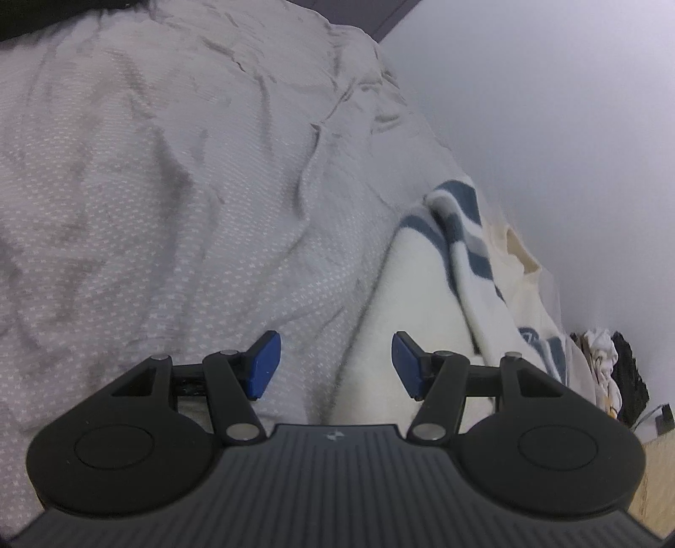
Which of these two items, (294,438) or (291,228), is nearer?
(294,438)

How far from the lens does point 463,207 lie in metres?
0.500

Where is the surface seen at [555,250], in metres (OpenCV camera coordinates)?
(0.913, -0.065, 1.124)

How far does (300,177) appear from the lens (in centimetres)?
31.2

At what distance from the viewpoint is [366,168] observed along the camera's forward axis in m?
0.427

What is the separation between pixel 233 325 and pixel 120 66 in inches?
11.52

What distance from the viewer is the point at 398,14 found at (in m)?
1.072

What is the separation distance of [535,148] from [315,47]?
3.202ft

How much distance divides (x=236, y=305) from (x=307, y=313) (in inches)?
2.13

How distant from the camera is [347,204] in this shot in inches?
13.05

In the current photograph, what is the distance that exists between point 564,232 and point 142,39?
1.443 meters

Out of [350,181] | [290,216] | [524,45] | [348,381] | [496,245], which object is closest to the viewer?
[348,381]

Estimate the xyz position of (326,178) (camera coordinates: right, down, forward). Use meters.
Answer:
(-0.014, -0.094, 0.335)

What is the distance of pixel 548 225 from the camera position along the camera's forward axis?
3.648 ft

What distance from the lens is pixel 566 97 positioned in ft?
2.897

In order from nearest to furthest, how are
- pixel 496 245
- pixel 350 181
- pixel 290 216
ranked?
pixel 290 216 → pixel 350 181 → pixel 496 245

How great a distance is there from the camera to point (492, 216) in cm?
70.7

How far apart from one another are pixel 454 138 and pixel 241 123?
114.6cm

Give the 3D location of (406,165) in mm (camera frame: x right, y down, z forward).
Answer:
(119, -181, 543)

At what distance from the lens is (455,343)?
1.061 feet

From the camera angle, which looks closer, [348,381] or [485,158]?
[348,381]

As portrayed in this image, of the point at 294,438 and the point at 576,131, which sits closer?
the point at 294,438

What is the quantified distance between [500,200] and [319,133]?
3.547ft
